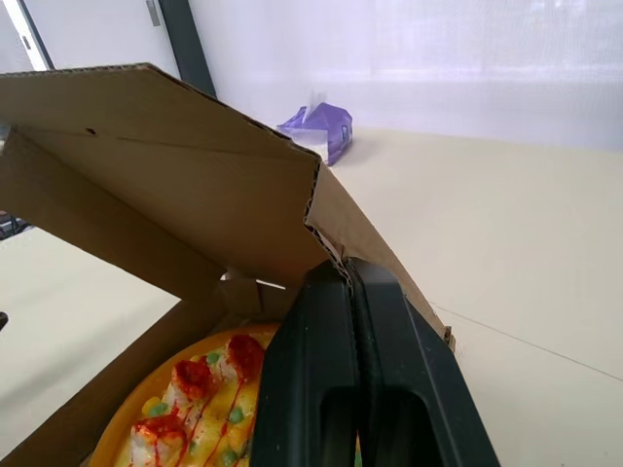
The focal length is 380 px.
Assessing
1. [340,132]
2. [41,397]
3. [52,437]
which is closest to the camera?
[52,437]

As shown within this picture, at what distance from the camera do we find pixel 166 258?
27.6cm

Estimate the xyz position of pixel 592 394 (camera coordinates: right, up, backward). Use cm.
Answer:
(16.7, -9.4, -22.7)

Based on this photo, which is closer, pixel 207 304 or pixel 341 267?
pixel 341 267

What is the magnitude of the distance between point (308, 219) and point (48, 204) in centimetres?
20.4

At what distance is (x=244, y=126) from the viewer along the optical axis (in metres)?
0.077

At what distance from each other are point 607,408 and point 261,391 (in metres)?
0.249

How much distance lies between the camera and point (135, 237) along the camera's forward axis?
10.18 inches

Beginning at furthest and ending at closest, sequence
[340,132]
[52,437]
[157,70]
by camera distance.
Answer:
[340,132] → [52,437] → [157,70]

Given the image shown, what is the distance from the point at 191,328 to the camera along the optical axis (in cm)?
29.5

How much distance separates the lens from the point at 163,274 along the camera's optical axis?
0.904 ft

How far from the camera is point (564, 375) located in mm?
240

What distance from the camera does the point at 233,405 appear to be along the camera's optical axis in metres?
0.243

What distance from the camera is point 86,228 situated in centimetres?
23.6

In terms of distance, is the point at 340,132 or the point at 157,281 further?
the point at 340,132

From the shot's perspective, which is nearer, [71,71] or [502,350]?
[71,71]

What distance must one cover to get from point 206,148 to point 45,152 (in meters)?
0.163

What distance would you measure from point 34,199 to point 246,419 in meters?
0.177

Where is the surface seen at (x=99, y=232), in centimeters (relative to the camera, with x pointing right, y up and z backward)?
(-13.4, 0.3, -24.2)

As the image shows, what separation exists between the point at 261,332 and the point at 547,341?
20.0 centimetres

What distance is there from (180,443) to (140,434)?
2.3cm

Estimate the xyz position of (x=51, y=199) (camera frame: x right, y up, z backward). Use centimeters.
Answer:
(-15.0, 2.1, -21.9)

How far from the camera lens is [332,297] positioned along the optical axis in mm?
72
